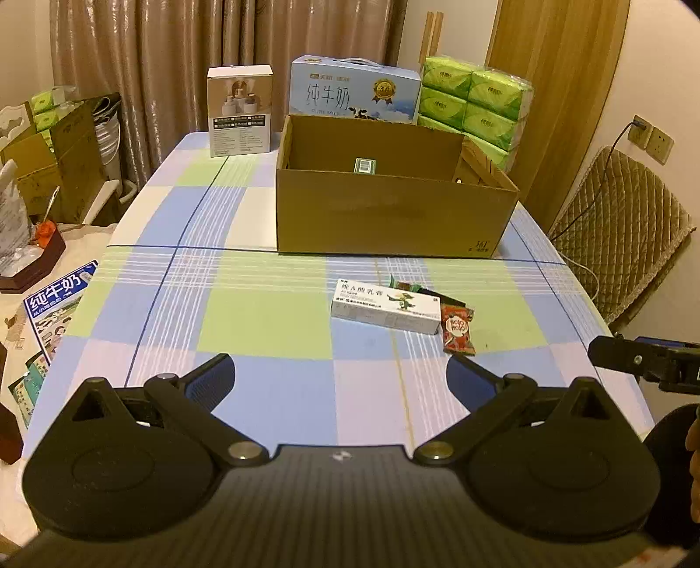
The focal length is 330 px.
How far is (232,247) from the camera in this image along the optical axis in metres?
0.442

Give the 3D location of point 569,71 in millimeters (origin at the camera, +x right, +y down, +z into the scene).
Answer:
(663, -603, 630)

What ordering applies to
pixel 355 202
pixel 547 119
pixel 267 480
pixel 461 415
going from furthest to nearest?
1. pixel 547 119
2. pixel 355 202
3. pixel 461 415
4. pixel 267 480

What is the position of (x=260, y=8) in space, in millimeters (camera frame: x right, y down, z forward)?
(-359, -1197, 1043)

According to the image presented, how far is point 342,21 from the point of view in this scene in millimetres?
1149

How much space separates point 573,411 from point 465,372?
5.1 cm

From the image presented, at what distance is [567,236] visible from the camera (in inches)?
35.07

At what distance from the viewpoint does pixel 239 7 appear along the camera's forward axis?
1.002 metres

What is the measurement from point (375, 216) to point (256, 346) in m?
0.216

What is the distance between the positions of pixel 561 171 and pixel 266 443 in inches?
45.52

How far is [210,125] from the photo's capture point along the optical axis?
0.574 metres

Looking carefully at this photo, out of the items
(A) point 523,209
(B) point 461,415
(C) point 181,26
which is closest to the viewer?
(B) point 461,415

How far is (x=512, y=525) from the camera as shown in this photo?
3.6cm

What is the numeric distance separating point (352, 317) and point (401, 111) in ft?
1.574

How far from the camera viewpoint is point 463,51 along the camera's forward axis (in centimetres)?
73.2

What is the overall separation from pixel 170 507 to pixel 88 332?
1.259 feet

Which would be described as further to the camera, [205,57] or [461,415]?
[205,57]

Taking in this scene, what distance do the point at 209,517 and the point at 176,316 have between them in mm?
350

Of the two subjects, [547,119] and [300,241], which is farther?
[547,119]

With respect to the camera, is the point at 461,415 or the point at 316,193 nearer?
the point at 461,415

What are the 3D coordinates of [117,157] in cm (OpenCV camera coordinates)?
(-110.8, -59.8, 124.9)

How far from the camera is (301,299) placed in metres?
0.390

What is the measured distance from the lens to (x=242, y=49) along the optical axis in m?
1.161
